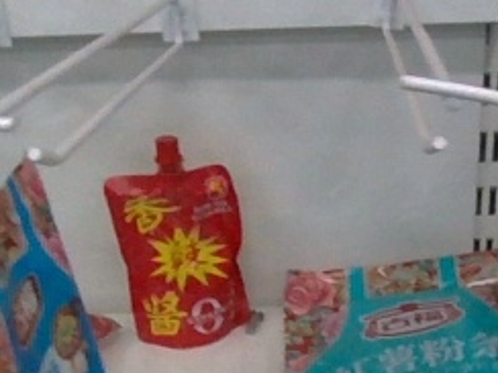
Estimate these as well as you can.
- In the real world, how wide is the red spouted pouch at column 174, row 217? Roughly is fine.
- 92 millimeters
